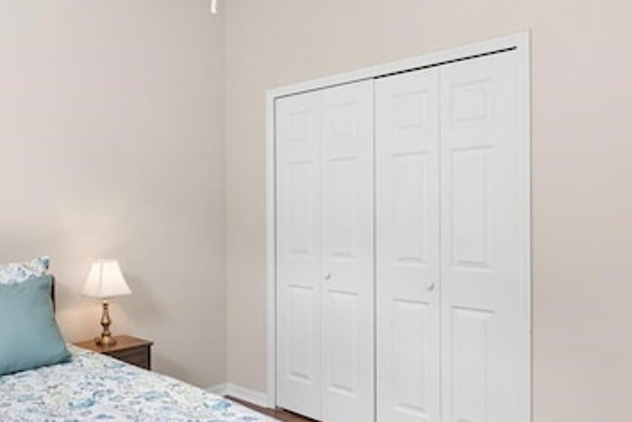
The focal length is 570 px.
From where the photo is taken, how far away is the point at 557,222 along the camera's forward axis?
2.61m

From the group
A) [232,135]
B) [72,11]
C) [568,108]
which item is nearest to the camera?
[568,108]

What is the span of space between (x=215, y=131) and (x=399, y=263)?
1577mm

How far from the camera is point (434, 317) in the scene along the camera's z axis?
296cm

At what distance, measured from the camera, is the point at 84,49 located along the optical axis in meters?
3.12

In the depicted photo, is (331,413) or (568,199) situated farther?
(331,413)

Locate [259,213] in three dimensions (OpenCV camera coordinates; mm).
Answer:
(-380, 16, 3738)

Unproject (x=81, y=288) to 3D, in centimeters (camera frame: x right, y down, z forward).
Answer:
(-133, 44, 310)

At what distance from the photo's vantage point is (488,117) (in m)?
2.79

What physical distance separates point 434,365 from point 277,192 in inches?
54.8

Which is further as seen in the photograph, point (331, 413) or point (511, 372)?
point (331, 413)

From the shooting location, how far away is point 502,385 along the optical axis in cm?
276

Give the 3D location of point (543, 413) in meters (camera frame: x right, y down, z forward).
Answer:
(0.96, 0.87, 2.66)

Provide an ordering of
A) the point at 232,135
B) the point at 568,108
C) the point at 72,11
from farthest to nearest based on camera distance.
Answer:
the point at 232,135, the point at 72,11, the point at 568,108

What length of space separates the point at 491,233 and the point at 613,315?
22.4 inches

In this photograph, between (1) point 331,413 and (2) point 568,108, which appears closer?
(2) point 568,108

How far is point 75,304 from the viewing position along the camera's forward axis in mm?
3079

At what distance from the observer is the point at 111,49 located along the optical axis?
10.7ft

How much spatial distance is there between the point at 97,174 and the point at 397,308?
6.01 feet

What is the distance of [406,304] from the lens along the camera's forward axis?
10.1ft

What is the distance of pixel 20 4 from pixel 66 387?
2038 mm

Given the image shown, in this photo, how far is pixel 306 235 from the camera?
3.51 metres

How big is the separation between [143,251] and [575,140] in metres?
2.36
